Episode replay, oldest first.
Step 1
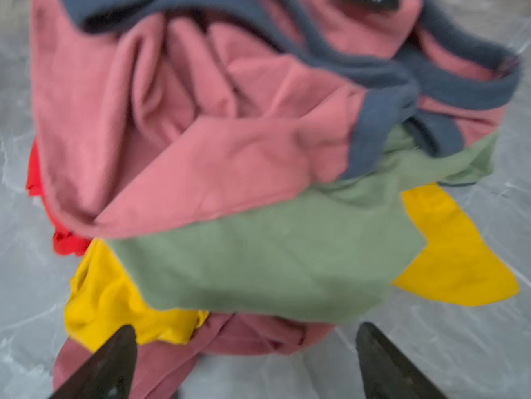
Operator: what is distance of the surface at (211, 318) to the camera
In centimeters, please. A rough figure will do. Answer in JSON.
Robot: {"answer_cm": 18}
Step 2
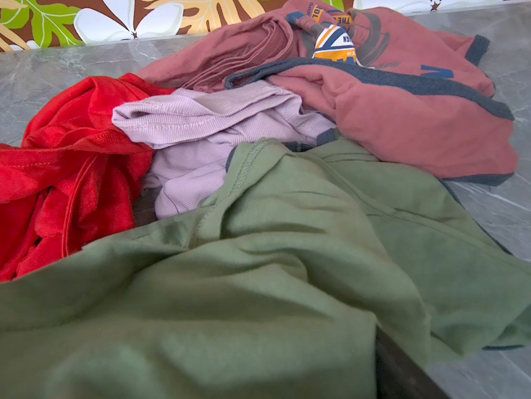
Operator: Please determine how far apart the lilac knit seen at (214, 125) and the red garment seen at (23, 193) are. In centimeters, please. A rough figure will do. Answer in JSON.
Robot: {"answer_cm": 14}
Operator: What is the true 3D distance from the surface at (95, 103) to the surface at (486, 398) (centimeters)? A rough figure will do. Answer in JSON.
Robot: {"answer_cm": 36}
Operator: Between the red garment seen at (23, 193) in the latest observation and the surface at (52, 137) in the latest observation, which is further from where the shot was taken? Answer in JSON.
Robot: {"answer": "surface at (52, 137) in the latest observation"}
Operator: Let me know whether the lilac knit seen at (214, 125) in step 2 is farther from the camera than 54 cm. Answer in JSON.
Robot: {"answer": false}
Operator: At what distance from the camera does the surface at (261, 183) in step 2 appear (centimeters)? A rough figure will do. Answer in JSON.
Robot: {"answer_cm": 18}
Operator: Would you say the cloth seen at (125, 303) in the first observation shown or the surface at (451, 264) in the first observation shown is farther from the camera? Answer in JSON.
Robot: {"answer": "surface at (451, 264) in the first observation shown"}
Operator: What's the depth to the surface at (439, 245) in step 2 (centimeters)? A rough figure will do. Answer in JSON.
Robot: {"answer_cm": 20}
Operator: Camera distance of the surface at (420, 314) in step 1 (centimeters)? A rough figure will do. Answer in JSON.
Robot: {"answer_cm": 21}
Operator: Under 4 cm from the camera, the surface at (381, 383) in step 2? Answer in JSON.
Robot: {"answer": false}
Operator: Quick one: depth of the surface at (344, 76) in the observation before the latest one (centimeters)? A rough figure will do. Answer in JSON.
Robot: {"answer_cm": 14}
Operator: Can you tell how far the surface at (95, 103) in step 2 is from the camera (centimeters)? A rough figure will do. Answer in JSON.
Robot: {"answer_cm": 24}
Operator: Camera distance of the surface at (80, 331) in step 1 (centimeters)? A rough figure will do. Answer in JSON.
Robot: {"answer_cm": 17}
